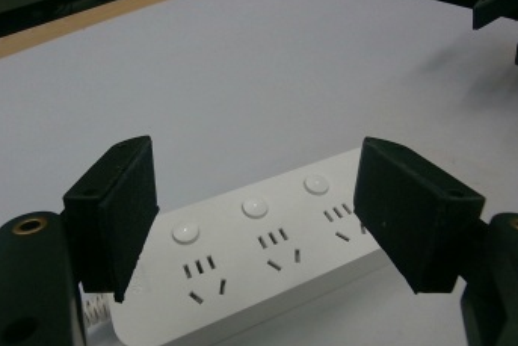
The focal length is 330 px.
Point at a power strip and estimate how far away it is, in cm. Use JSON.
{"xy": [249, 253], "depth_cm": 17.4}
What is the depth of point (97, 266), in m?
0.077
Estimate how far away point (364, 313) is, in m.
0.182
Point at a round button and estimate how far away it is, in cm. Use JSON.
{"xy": [252, 207], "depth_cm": 19.1}
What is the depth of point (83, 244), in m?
0.075
